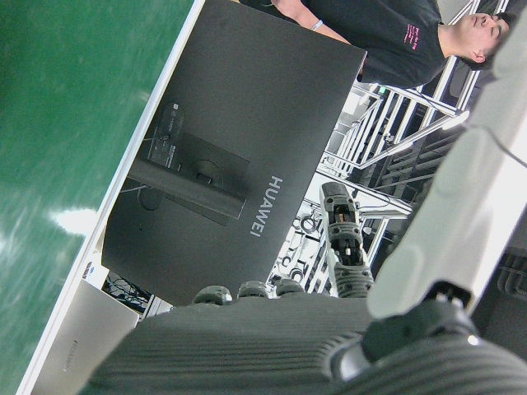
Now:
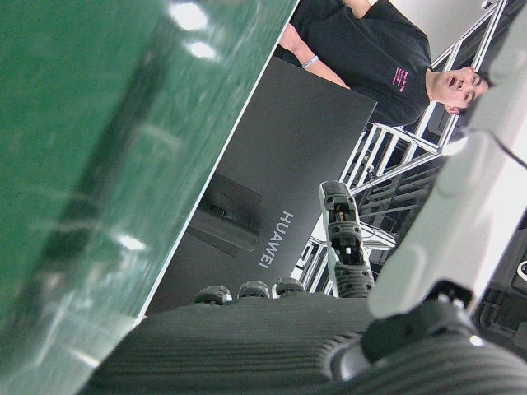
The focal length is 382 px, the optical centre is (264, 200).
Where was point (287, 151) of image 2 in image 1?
[273, 112]
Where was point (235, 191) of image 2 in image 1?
[222, 157]
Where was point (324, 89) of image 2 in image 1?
[309, 40]
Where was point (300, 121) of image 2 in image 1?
[284, 78]
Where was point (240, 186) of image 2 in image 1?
[226, 151]
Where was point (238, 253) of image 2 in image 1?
[228, 221]
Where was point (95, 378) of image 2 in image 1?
on the gripper
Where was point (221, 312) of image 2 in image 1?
on the gripper
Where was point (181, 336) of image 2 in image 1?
on the gripper
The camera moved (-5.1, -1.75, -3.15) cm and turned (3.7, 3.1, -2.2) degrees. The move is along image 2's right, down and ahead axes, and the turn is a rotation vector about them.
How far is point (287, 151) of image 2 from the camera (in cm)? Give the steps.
Match in image 1: (273, 112)
Lens distortion: small
Corrected for the turn = (273, 112) rotated by (-3.7, -3.1, 2.2) degrees = (255, 138)
Shift in x = 255 - 287 = -32 px
Pixels from centre = 255 - 264 = -9 px
Depth = (focal length · move right - pixels from centre · move ahead) / shift = (382 · (-5.1) - (-9) · (-3.15)) / (-32) = (-1948.2 - 28.35) / (-32) = -1976.55 / (-32) = 61.8 cm
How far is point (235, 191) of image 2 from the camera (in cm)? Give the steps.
Match in image 1: (222, 157)
Lens distortion: small
Corrected for the turn = (222, 157) rotated by (-3.7, -3.1, 2.2) degrees = (202, 180)
Shift in x = 202 - 235 = -33 px
Pixels from centre = 202 - 264 = -62 px
Depth = (focal length · move right - pixels from centre · move ahead) / shift = (382 · (-5.1) - (-62) · (-3.15)) / (-33) = (-1948.2 - 195.3) / (-33) = -2143.5 / (-33) = 65.0 cm
